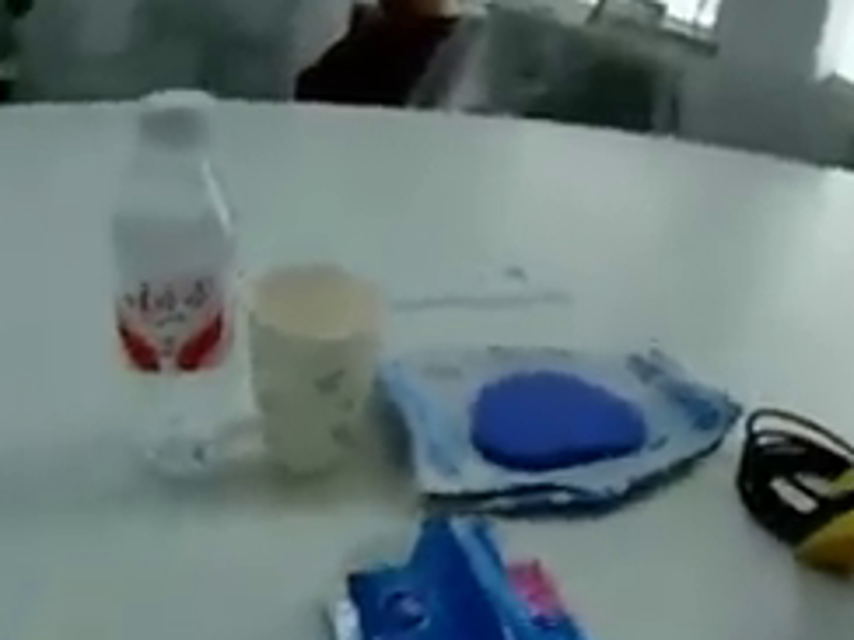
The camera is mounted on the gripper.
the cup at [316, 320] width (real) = 2.2 inches
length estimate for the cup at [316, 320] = 4.0 inches
